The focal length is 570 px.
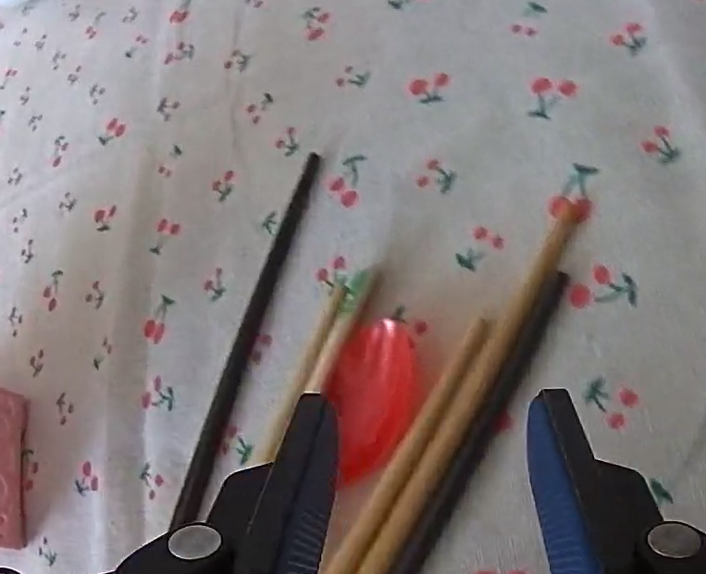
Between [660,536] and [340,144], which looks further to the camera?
[340,144]

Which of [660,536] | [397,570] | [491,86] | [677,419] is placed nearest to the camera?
[660,536]

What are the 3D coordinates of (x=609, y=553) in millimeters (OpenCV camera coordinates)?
(31, 34, 78)

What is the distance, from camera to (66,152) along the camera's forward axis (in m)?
0.32

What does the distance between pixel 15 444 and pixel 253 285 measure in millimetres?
136

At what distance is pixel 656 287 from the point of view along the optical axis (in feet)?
0.53

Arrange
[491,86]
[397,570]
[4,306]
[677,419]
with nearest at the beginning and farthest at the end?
[677,419] < [397,570] < [491,86] < [4,306]

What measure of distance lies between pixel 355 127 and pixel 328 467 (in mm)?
146

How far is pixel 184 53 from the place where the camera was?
0.966 feet

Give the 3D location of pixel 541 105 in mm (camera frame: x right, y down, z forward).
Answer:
(57, -55, 196)

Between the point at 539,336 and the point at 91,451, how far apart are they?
17.2 cm

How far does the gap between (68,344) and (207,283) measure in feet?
0.26

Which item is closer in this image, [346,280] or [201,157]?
[346,280]

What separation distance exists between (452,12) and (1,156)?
273mm

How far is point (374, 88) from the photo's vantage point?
232 millimetres

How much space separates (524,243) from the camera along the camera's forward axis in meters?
0.19

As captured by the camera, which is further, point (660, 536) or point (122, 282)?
point (122, 282)

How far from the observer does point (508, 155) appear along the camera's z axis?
19.7cm

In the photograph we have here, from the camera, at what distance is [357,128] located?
230 millimetres

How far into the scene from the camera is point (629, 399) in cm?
15.7

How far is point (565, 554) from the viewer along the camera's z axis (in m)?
0.09

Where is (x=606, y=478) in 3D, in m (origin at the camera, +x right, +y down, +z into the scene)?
(0.036, 0.029, 0.093)

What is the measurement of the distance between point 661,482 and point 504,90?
0.13 m
